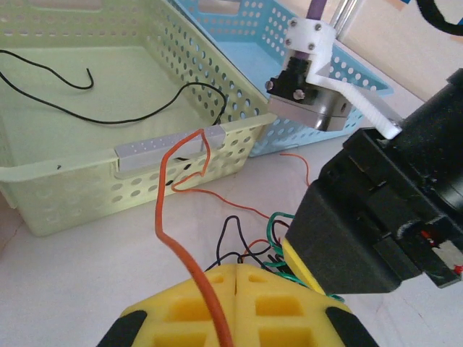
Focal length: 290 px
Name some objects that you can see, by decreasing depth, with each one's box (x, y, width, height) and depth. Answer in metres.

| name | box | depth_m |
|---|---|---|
| blue plastic basket | [171, 0, 222, 156] | 0.529 |
| light green plastic basket | [0, 0, 276, 236] | 0.152 |

